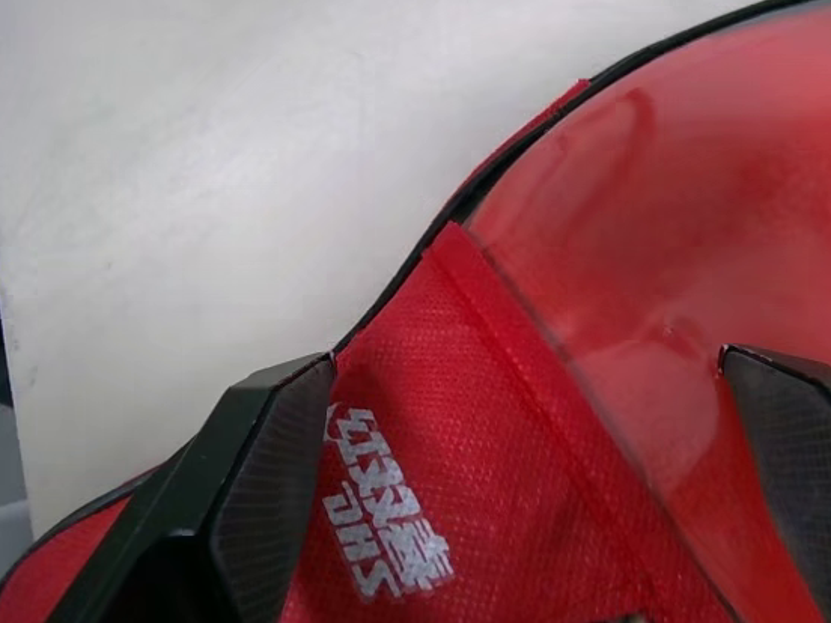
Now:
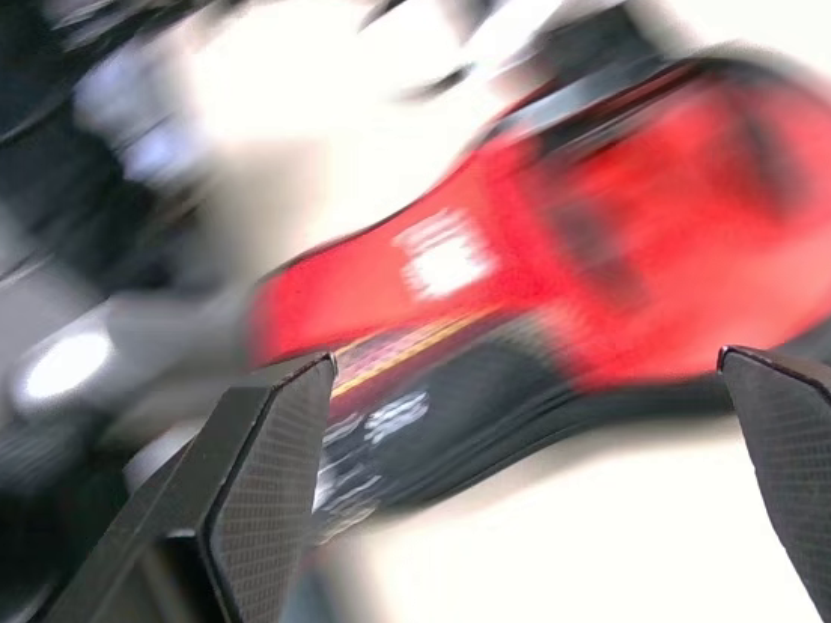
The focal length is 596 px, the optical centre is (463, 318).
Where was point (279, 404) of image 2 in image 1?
on the gripper
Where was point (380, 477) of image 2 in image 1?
out of view
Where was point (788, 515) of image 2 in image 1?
on the gripper
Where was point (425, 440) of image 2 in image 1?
out of view
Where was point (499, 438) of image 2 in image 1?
out of view
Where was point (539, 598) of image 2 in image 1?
out of view
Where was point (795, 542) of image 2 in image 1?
on the gripper
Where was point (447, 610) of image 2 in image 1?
out of view
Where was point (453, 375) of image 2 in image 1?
out of view
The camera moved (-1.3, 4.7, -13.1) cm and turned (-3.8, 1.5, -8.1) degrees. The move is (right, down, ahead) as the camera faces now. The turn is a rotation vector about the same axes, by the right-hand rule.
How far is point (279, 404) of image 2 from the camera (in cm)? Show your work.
Same point in image 1: it moves with the camera, so can't triangulate
Depth by eye ≈ 7.9 cm
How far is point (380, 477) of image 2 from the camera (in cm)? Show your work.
Same point in image 1: out of view, so can't triangulate
Depth by eye ≈ 21.4 cm
